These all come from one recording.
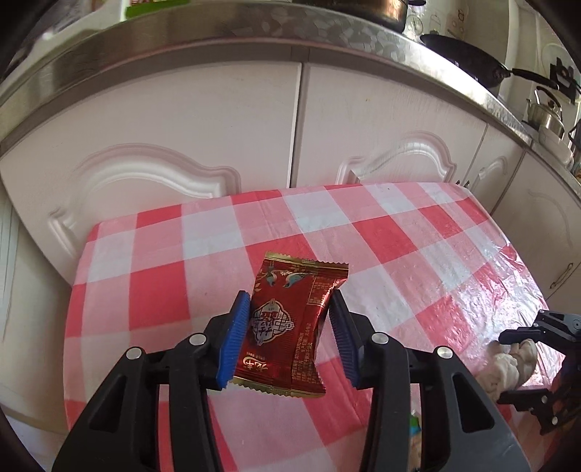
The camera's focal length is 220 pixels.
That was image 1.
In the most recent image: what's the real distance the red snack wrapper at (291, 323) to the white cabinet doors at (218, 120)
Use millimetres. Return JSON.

{"estimate_mm": 182}

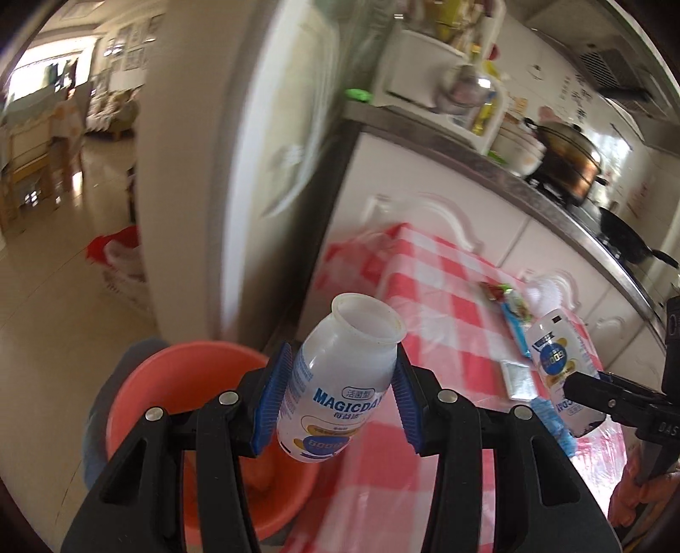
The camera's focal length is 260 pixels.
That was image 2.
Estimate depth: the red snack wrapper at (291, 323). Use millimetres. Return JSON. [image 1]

{"estimate_mm": 102}

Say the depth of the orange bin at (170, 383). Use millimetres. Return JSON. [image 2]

{"estimate_mm": 239}

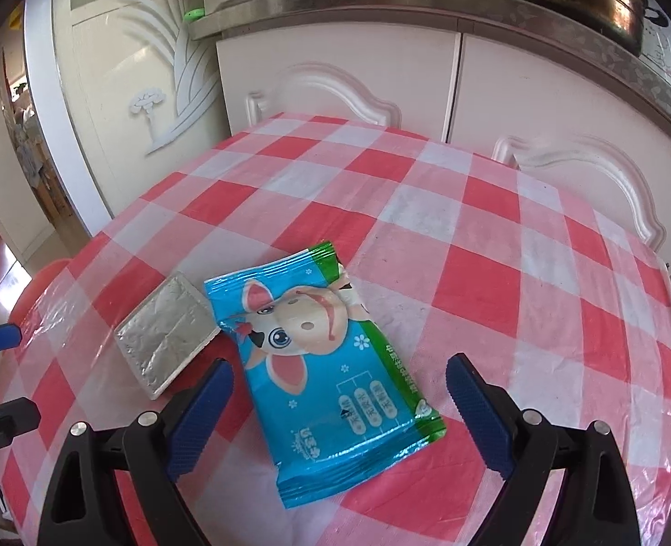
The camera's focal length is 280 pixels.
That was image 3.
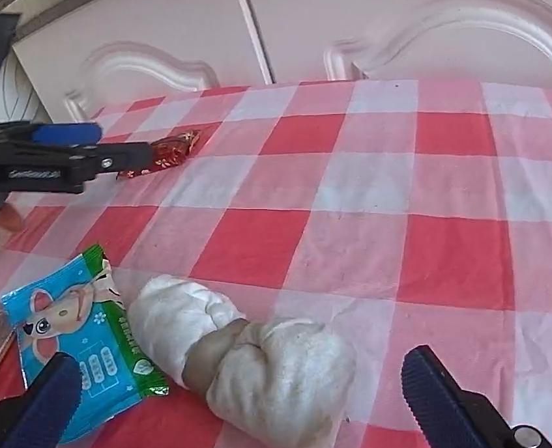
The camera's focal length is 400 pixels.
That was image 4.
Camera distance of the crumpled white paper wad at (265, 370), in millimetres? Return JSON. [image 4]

{"estimate_mm": 123}

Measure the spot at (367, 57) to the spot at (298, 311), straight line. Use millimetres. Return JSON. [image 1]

{"estimate_mm": 223}

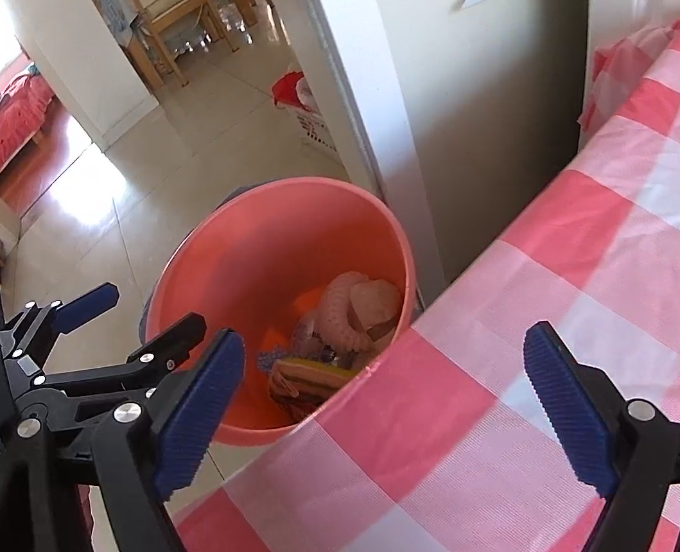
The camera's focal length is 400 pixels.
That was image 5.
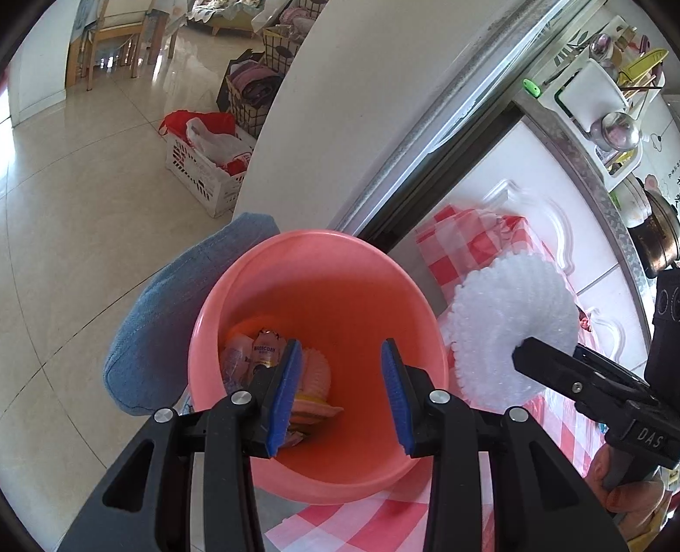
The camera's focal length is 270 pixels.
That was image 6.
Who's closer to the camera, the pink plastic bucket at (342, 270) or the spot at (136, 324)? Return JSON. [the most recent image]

{"estimate": "spot at (136, 324)"}

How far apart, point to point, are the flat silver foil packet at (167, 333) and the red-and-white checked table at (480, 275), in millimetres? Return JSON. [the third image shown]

{"estimate_mm": 190}

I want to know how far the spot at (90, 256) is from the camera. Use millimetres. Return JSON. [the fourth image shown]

{"estimate_mm": 226}

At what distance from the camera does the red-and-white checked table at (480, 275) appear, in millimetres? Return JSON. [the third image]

{"estimate_mm": 161}

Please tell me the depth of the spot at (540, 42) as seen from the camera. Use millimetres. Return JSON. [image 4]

{"estimate_mm": 251}

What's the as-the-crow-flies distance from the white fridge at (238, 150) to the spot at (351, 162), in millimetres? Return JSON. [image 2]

{"estimate_mm": 326}

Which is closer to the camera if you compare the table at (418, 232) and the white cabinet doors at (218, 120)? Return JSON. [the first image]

{"estimate": "white cabinet doors"}

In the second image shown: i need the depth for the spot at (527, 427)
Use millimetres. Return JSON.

{"estimate_mm": 52}

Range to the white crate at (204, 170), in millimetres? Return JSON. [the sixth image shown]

{"estimate_mm": 712}

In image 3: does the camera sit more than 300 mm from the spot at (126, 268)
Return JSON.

{"estimate": false}

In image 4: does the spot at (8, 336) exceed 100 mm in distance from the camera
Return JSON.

{"estimate": true}

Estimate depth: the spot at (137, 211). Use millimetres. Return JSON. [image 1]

{"estimate_mm": 207}

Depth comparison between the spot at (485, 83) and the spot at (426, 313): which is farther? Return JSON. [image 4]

{"estimate": "spot at (485, 83)"}

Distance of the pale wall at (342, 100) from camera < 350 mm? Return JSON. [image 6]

{"estimate": true}

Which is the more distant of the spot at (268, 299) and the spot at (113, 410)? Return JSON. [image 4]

{"estimate": "spot at (268, 299)"}

